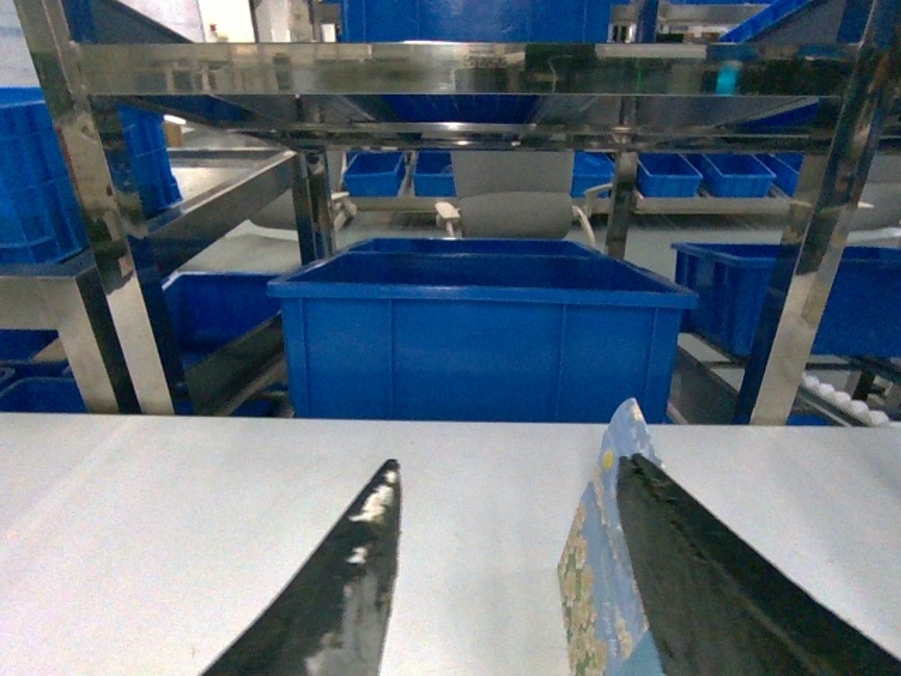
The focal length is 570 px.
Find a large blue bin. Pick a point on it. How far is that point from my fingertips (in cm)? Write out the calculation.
Where the fingertips would meet: pixel (515, 477), depth ≈ 10.0 cm
Large blue bin: pixel (399, 337), depth ≈ 62.6 cm
Ahead = object depth − fingertip depth = 62.6 − 10.0 = 52.6 cm
Right of the fingertips ≈ -8.4 cm
Down from the fingertips ≈ -3.6 cm
Total distance = √(ahead² + right² + down²) = √(52.6² + (-8.4)² + (-3.6)²) = 53.4 cm
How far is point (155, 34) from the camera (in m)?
0.60
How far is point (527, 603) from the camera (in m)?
0.39
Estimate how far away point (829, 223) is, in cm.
48.7
